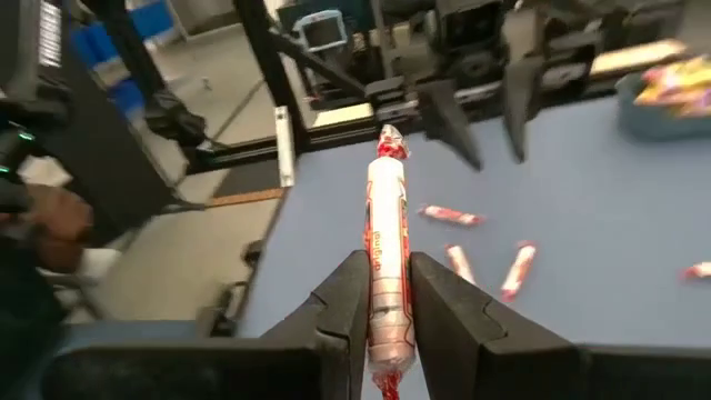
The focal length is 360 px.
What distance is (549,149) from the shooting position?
0.541m

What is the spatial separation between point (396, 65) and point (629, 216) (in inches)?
110.92

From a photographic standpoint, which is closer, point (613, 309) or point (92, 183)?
point (613, 309)

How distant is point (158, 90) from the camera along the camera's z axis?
69.5cm

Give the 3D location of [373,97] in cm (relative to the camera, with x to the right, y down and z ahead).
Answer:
(1.4, -9.1, 31.5)

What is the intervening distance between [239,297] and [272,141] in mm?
401

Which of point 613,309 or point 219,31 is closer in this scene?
point 613,309

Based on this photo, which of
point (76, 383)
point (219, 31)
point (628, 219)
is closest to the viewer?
point (76, 383)

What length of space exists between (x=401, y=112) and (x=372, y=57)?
2.582 meters

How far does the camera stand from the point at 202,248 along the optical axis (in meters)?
1.939

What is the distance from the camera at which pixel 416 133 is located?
2.220 ft

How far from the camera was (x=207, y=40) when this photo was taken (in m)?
4.935

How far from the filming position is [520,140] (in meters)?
0.258

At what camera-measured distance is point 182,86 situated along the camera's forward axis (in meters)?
4.349

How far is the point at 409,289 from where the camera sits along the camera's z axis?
10.1 centimetres

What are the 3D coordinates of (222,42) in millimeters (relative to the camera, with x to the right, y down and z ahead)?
(-1922, -2248, 5086)

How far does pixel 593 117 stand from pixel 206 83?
453.7 centimetres
